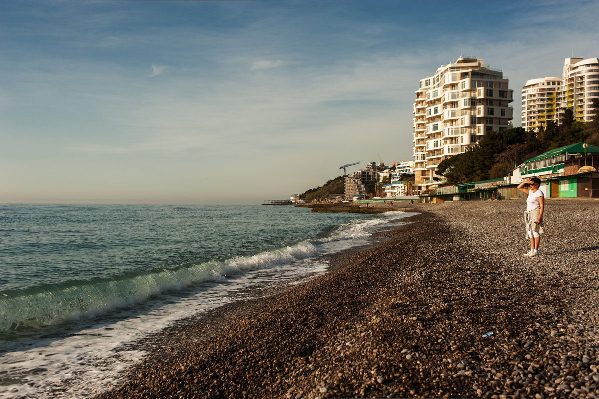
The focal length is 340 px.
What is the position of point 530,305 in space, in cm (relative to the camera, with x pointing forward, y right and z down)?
(593, 407, 186)

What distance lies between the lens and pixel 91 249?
61.9 feet

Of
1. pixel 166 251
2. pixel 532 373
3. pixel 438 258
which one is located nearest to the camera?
pixel 532 373

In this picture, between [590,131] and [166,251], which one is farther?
[590,131]

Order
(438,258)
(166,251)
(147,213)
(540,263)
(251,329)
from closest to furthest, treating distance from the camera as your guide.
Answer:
(251,329) < (540,263) < (438,258) < (166,251) < (147,213)

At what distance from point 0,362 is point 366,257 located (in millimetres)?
11344

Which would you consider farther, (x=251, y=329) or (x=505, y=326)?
(x=251, y=329)

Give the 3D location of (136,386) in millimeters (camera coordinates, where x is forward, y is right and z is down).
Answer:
(4895, -2378, 2716)

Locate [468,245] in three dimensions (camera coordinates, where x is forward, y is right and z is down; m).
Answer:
(14.02, 7.04, 1.93)

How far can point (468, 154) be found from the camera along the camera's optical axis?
71188 mm

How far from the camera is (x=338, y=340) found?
528cm

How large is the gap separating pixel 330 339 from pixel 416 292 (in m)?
2.79

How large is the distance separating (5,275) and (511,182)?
5933 centimetres

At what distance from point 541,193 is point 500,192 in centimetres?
4891

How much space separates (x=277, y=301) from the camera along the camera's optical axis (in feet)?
28.2

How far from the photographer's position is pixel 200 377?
480 cm

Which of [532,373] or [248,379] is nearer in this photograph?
[532,373]

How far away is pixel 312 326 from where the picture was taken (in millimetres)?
6176

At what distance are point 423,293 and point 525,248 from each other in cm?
700

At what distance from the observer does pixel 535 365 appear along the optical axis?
12.6ft

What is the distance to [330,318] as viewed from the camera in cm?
650

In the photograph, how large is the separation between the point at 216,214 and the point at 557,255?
6635cm

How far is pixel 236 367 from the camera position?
4930mm
